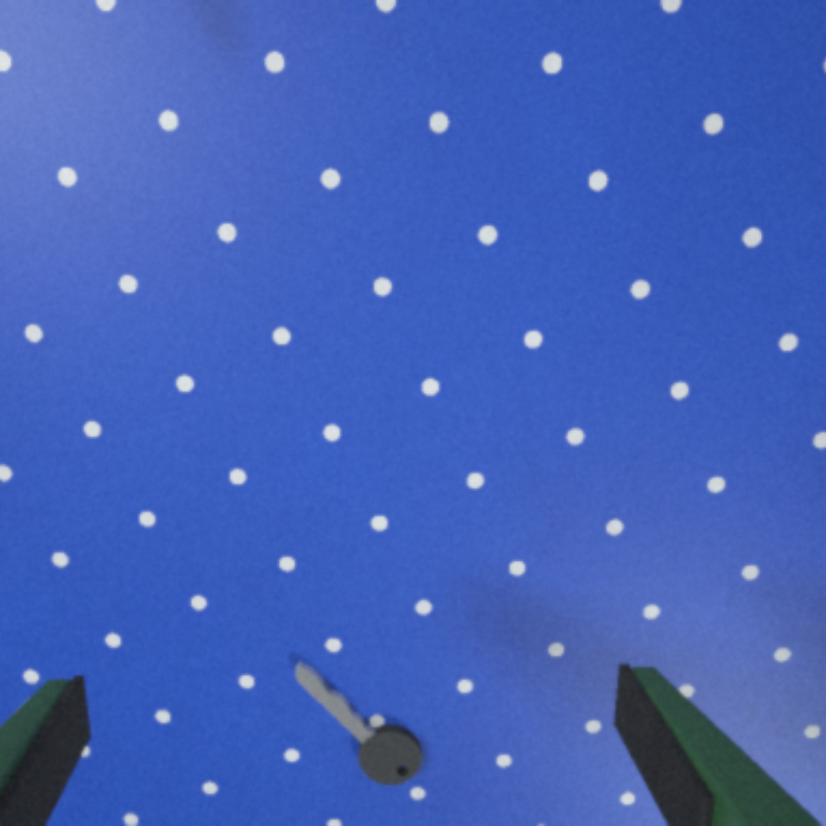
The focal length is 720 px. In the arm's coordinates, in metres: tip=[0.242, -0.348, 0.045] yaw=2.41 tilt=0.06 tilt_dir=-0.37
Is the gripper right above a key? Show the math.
Key: at (373, 741)
Where the gripper would land: (370, 468)
Offset right in the picture ≈ 0.000 m
Offset up in the picture ≈ -0.091 m
Picture right, in the arm's axes = (cos(yaw), sin(yaw)) = (cos(2.41), sin(2.41)) = (-0.744, 0.668)
Picture up, in the arm's axes = (-sin(yaw), cos(yaw)) = (-0.668, -0.744)
Move = offset right × picture right + offset up × picture up = 0.000 × (-0.744, 0.668) + (-0.091) × (-0.668, -0.744) = (0.061, 0.068) m
Target = tip + move = (0.242, -0.348) + (0.061, 0.068) = (0.303, -0.280) m
Distance to move = √(0.061² + 0.068²) = 0.091 m
Lined up (within 0.02 m)? 0.091 ≥ 0.02, so no
